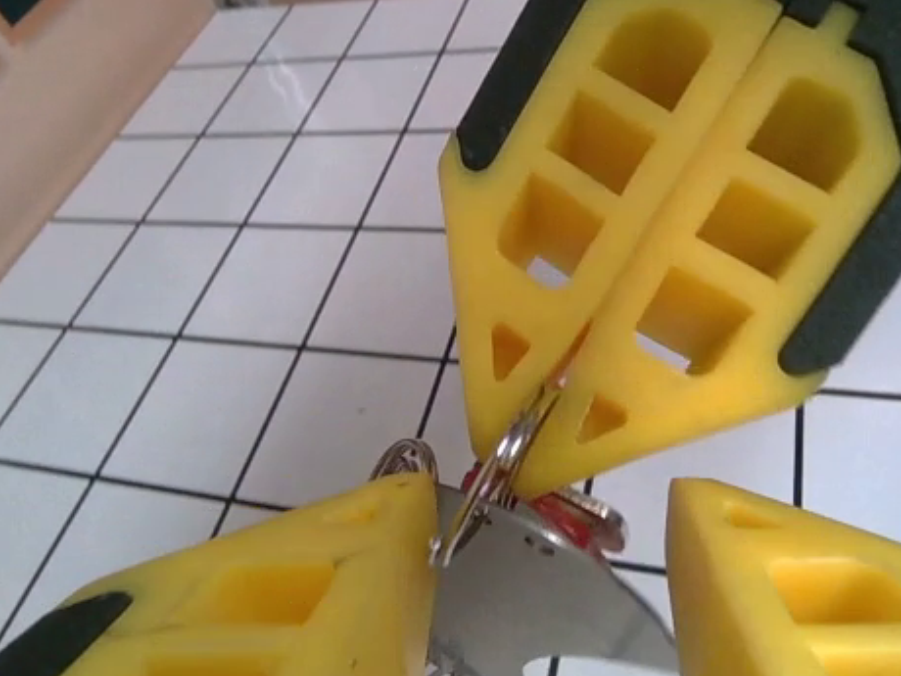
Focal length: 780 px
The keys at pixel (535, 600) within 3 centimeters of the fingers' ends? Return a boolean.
true

